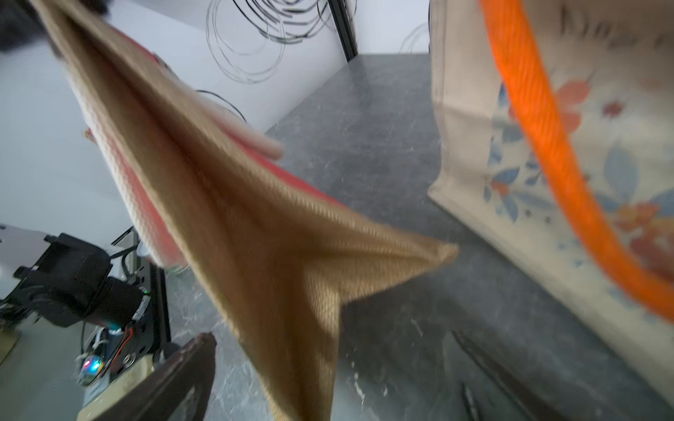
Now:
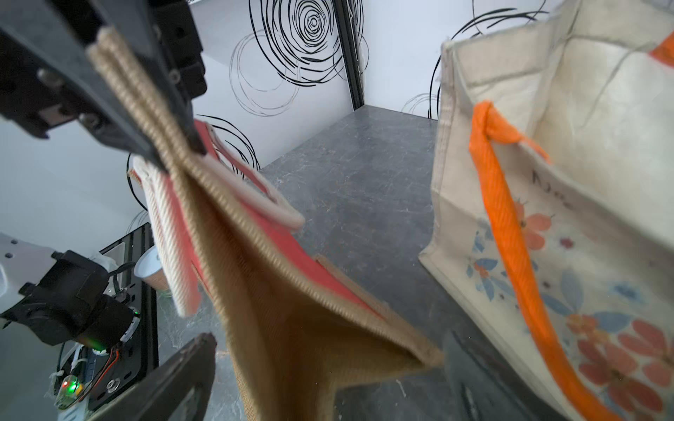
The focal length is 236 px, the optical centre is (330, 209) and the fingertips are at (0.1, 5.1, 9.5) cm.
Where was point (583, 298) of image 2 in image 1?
[637, 180]
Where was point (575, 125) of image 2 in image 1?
out of view
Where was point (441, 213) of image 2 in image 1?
[447, 130]
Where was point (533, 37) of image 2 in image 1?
out of view
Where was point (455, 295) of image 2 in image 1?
[472, 225]
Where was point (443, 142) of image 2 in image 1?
[439, 27]
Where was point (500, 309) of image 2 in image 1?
[527, 229]
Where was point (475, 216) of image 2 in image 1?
[487, 117]
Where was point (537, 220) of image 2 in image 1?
[570, 91]
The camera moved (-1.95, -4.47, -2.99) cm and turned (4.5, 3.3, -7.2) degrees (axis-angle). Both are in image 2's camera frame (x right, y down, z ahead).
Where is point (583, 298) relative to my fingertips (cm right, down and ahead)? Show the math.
Same point in image 1: (637, 180)
Lens distortion: small, but non-square pixels can throw off triangulation
Depth ≈ 17.7 cm
Right of the camera ≈ 19.1 cm
Down from the camera ≈ 6.3 cm
Offset = (right, down, depth) − fingertips = (19.1, 6.3, 17.7) − (0.1, 5.1, 9.5) = (19.0, 1.2, 8.2) cm
Between the fingers? no
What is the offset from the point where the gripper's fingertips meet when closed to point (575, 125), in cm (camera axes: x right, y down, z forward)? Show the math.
Same point in image 1: out of view, so can't triangulate
Depth ≈ 19.8 cm
Right of the camera ≈ 20.6 cm
Down from the camera ≈ -6.6 cm
Offset = (right, down, depth) − fingertips = (20.6, -6.6, 19.8) − (0.1, 5.1, 9.5) = (20.5, -11.7, 10.3) cm
Between the fingers? no
